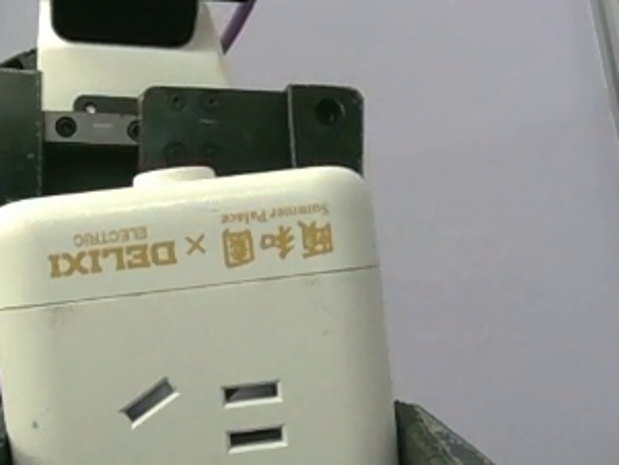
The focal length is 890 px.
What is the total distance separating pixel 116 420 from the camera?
118 millimetres

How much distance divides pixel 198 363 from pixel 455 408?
0.834 meters

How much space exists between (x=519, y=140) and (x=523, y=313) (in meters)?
0.178

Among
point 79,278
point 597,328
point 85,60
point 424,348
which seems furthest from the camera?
point 597,328

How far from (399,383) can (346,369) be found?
2.606ft

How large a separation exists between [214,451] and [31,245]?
1.48 inches

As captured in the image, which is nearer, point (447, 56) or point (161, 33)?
point (161, 33)

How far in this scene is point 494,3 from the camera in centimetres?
93.9

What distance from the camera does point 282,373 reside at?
0.122 m

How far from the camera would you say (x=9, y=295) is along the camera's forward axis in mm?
118

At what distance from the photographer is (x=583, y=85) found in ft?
3.201

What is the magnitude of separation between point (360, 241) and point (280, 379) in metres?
0.022

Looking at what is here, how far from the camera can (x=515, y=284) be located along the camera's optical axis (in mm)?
947

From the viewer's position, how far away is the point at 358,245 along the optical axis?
12.5 cm

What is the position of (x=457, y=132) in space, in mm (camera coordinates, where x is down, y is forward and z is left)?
(-97, 924, -145)

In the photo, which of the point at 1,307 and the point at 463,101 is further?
the point at 463,101

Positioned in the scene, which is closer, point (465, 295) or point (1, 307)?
point (1, 307)

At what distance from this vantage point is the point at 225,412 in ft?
0.395

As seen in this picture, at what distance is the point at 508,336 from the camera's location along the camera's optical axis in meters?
0.945

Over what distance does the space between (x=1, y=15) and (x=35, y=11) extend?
0.030 m

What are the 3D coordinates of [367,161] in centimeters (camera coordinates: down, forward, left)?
(-6.7, 88.9, -5.4)

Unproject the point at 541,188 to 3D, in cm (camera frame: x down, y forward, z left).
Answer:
(-4.3, 95.8, -23.8)

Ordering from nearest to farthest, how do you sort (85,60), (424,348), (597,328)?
(85,60) → (424,348) → (597,328)
